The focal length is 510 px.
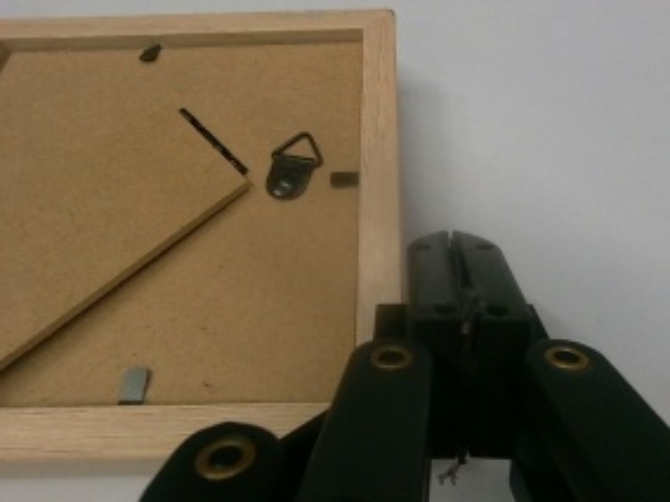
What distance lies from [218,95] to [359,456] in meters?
0.113

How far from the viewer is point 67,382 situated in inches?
4.16

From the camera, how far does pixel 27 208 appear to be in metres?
0.126

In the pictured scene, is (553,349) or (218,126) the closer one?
(553,349)

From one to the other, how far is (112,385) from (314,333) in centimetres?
4.0

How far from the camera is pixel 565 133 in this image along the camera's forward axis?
6.13 inches

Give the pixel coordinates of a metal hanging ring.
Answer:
(291, 168)

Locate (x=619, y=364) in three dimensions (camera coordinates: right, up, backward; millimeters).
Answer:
(69, -28, -117)

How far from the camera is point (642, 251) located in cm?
13.2

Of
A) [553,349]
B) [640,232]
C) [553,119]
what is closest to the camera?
[553,349]

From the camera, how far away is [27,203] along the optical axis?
0.127 metres

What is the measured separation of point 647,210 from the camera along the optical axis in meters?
0.138

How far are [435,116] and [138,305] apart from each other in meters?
0.106

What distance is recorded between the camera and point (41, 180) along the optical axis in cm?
13.1

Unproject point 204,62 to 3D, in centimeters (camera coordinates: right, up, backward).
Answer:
(-3.6, 5.2, -14.8)

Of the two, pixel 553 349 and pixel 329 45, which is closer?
pixel 553 349

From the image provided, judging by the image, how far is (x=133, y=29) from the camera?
0.153m

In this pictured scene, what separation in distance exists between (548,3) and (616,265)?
0.116 meters
